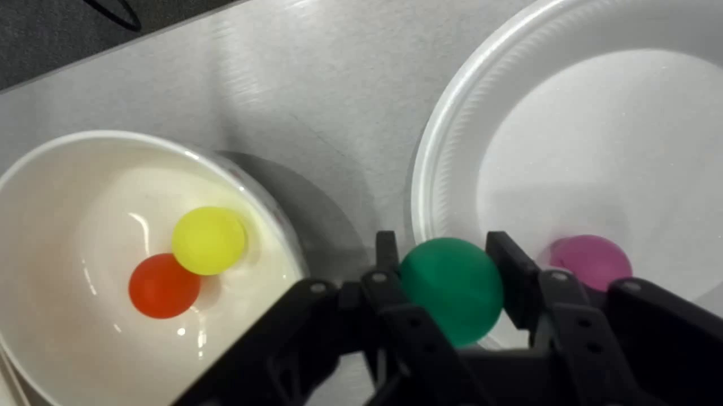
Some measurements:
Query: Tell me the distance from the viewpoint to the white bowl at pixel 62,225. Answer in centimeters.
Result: I'd say 24.3 cm.
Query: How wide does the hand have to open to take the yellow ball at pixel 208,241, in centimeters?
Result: roughly 4.2 cm
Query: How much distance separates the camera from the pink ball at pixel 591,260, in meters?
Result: 0.224 m, roughly.
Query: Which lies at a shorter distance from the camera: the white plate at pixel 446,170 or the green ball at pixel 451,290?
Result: The green ball is the nearer one.
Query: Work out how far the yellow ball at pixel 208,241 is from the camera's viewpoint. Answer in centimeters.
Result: Approximately 23.6 cm.
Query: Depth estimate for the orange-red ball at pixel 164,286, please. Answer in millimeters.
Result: It's roughly 249 mm from the lens.
